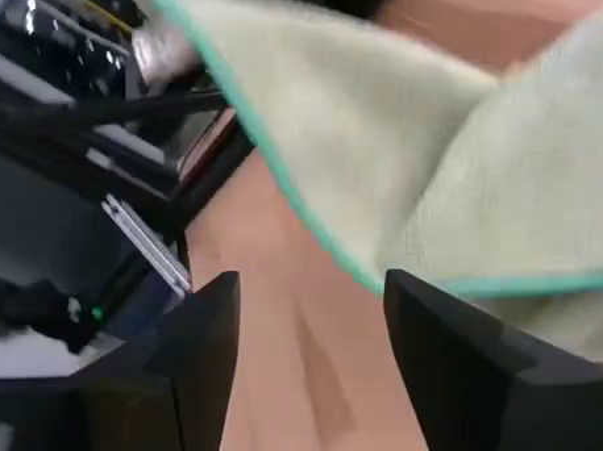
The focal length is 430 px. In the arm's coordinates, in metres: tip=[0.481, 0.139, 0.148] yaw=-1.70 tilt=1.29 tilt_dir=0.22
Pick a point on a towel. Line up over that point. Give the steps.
Towel: at (532, 175)
Going straight down, the gripper lands at: (572, 422)
Error right in the picture ≈ 0.045 m, ignoring height (the point only appears left of the landing spot because of the viewpoint)
Error up in the picture ≈ 0.064 m
Picture right, in the arm's axes = (cos(yaw), sin(yaw)) = (cos(-1.70), sin(-1.70)) = (-0.129, -0.992)
Picture up, in the arm's axes = (-sin(yaw), cos(yaw)) = (0.992, -0.129)
Move = error right · picture right + error up · picture up = 0.045 · (-0.129, -0.992) + 0.064 · (0.992, -0.129) = (0.058, -0.053) m
Goal = tip + move = (0.481, 0.139) + (0.058, -0.053) = (0.539, 0.086) m
Length of the move = √(0.058² + (-0.053)²) = 0.079 m
Already lined up (within 0.02 m)? 0.079 ≥ 0.02, so no
